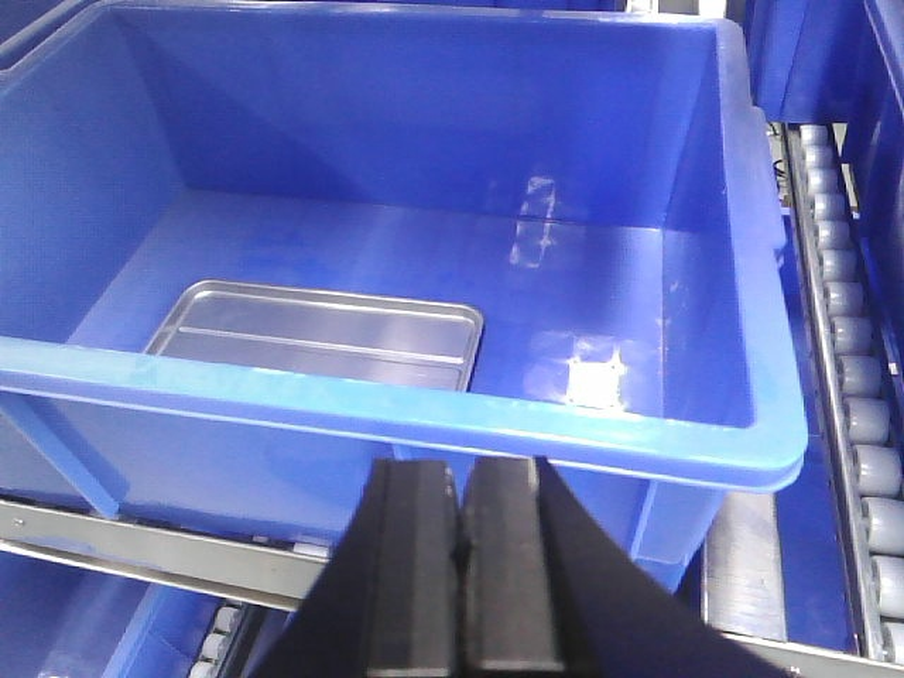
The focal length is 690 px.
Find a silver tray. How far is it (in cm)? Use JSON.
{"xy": [318, 334], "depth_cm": 51.1}
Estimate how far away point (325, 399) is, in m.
0.261
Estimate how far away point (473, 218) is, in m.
0.593
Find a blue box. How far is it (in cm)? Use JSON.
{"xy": [423, 417], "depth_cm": 25.3}
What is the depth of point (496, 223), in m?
0.586
